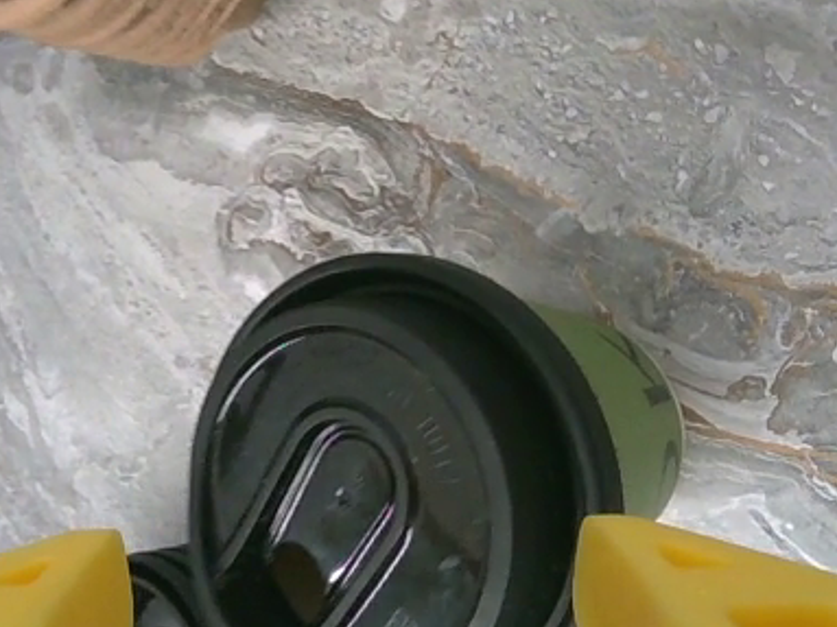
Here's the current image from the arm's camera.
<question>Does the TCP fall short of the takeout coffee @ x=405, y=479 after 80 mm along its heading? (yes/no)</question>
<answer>no</answer>
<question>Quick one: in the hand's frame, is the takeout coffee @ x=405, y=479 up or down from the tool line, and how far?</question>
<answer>down by 25 mm</answer>
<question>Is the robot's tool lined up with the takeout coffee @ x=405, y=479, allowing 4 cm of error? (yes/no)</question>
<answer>yes</answer>
